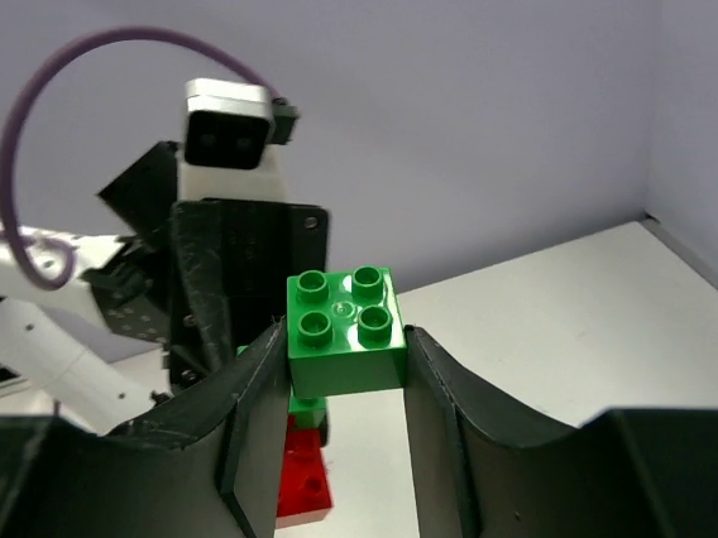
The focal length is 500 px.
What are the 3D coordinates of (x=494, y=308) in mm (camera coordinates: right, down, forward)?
(204, 60, 756)

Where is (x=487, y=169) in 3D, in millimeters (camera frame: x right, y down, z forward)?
(195, -151, 761)

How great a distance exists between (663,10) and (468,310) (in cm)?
48.0

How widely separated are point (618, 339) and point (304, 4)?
0.582 m

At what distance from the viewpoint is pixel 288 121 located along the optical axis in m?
0.252

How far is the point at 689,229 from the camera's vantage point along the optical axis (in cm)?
75.8

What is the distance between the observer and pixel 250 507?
9.1 cm

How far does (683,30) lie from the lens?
25.55 inches

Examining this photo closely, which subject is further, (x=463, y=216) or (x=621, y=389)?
(x=463, y=216)

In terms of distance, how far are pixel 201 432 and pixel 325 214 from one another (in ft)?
0.659

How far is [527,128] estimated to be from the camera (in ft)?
2.393

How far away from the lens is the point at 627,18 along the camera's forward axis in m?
0.656

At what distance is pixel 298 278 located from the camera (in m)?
0.145

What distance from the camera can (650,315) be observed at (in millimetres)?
672

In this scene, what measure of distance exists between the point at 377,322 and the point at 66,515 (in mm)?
101

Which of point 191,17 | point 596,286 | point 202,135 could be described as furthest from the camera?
point 596,286

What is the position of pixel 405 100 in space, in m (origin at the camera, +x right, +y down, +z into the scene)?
(0.063, -0.231, 0.682)

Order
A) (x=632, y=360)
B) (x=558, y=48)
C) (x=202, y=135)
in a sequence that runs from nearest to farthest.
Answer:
(x=202, y=135) → (x=632, y=360) → (x=558, y=48)

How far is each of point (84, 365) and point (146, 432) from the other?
1.728ft

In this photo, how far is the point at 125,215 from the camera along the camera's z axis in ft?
1.008

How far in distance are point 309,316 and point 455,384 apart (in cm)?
5.2

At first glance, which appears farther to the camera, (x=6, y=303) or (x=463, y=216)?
(x=463, y=216)
